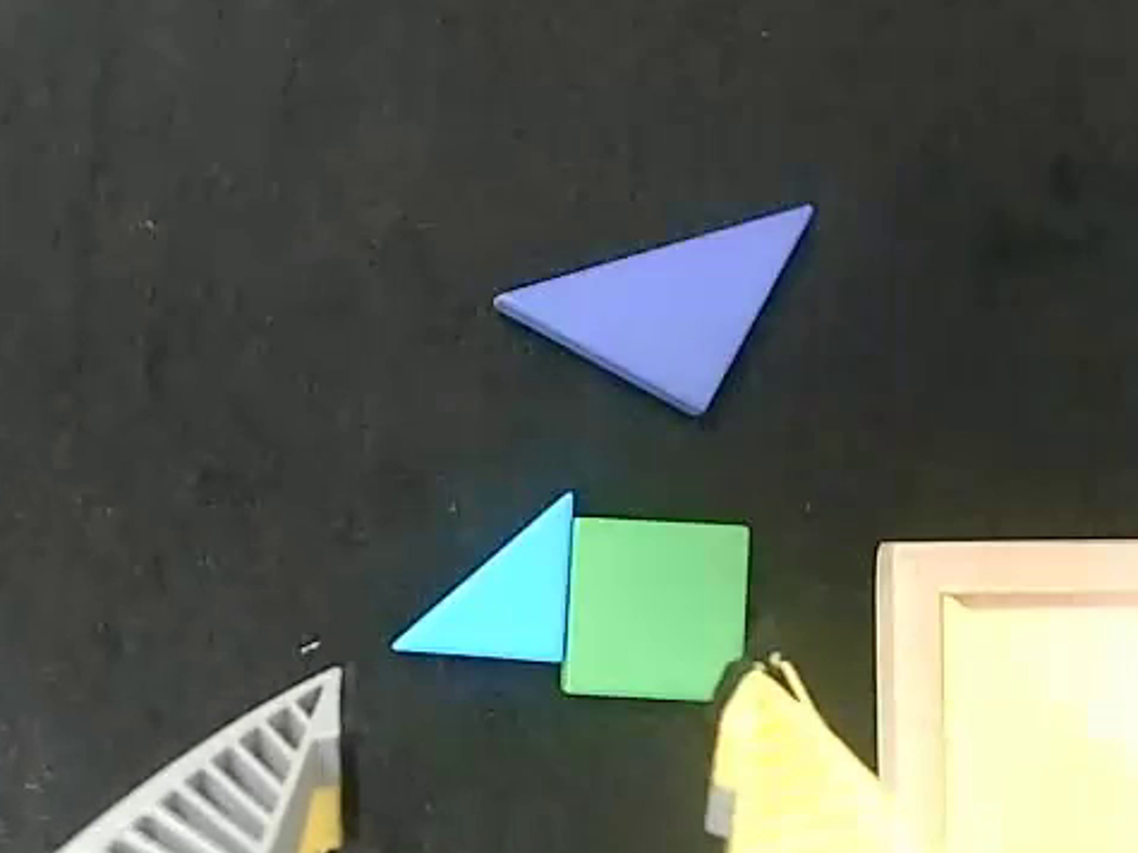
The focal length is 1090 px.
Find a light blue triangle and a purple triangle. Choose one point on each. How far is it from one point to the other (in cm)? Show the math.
Light blue triangle: pixel (499, 605), depth: about 21.2 cm
Purple triangle: pixel (664, 305), depth: about 21.3 cm
Offset across the image: about 6.7 cm
Depth offset = 21.3 - 21.2 = 0.1 cm
Total distance = sqrt(offset across the image^2 + depth offset^2) = sqrt(6.7^2 + 0.1^2) = 6.7 cm
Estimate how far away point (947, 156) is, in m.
0.220
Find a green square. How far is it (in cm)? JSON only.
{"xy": [655, 609], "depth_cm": 21.1}
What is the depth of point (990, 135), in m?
0.220
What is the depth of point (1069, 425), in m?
0.220
